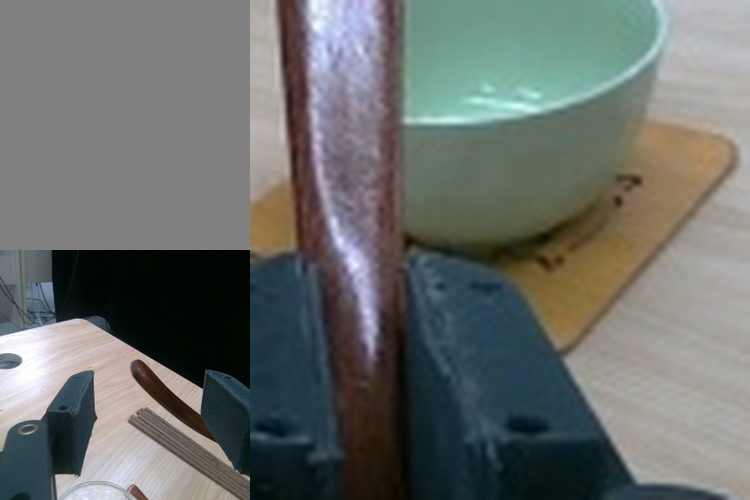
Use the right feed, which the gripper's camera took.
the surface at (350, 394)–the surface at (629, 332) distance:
26 centimeters
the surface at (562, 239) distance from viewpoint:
39 centimeters
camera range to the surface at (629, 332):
35 centimeters
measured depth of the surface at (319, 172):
9 centimeters
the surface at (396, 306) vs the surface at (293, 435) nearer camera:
the surface at (293, 435)
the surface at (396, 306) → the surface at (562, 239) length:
29 centimeters
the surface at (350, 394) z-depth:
9 centimeters
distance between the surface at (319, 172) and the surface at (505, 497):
3 centimeters
